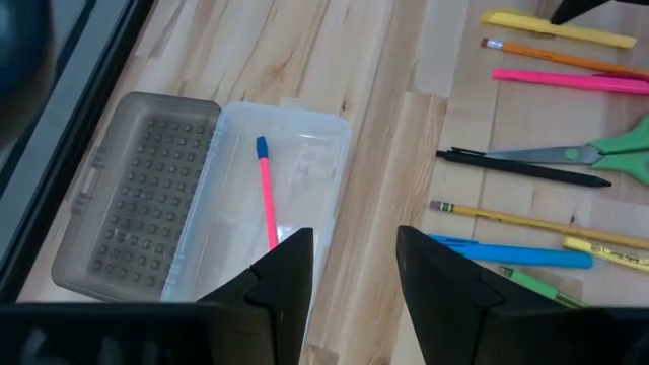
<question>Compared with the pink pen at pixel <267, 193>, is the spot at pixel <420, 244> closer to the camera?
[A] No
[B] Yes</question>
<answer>B</answer>
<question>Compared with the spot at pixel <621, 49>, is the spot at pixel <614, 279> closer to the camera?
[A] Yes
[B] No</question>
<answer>A</answer>
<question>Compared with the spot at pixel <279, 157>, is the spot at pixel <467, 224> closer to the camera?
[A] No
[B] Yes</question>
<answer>B</answer>
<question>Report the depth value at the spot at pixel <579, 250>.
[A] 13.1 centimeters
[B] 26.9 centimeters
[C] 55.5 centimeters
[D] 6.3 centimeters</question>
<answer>B</answer>
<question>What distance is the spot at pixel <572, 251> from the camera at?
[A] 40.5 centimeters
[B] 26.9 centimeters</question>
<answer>B</answer>
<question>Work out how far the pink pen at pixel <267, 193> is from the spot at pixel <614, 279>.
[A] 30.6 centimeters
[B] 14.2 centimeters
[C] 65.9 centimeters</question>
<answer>A</answer>
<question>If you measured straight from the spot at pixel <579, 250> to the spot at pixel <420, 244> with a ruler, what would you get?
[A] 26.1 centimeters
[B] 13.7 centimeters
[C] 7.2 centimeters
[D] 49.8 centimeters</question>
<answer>A</answer>
